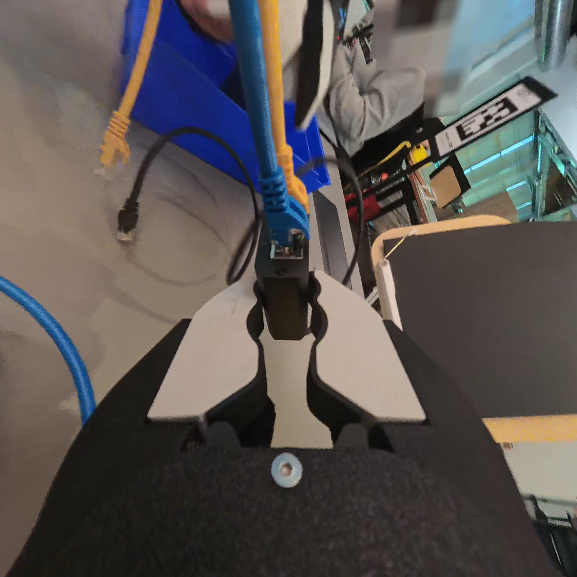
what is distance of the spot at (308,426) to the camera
0.359 metres.
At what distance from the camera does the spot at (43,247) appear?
0.204 metres.
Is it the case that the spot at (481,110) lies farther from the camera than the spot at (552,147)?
No.
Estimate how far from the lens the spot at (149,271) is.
0.261 metres.
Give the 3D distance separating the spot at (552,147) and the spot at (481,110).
5.788 metres.
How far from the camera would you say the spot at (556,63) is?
4.224 metres.
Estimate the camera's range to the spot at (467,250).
0.417 metres.
